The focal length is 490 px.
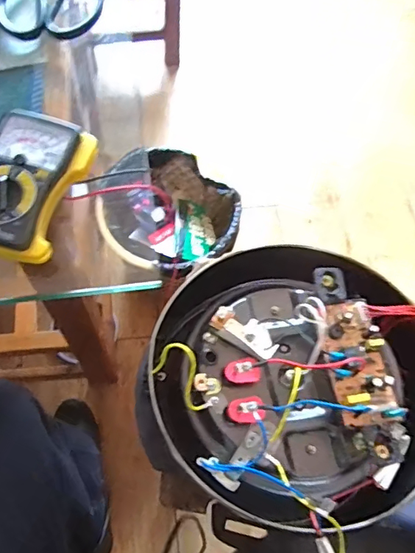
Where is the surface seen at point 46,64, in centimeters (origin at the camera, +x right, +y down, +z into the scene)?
(-15.5, -20.0, 44.9)

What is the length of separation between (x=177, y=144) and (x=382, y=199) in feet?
1.687

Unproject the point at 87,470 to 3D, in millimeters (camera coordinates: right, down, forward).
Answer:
(-194, 309, 738)

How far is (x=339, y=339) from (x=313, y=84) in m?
1.156

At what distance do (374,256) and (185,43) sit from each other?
0.806 metres

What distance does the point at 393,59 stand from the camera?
4.870 feet

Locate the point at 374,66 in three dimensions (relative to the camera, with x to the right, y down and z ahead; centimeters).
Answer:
(44.5, -57.9, 147.6)

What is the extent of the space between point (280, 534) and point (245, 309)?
9.11 inches

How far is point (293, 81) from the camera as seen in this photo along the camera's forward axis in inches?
57.27

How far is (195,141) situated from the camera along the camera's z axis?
4.318 ft

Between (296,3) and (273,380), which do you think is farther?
(296,3)

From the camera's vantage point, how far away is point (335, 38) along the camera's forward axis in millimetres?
1521

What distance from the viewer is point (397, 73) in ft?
4.779

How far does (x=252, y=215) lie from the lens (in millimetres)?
1190

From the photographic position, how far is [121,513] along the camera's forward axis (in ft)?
2.903

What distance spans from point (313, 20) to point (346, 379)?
54.23 inches

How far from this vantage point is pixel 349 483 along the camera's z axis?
0.465 m

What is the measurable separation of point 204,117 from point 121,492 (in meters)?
0.977

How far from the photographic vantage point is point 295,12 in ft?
5.074
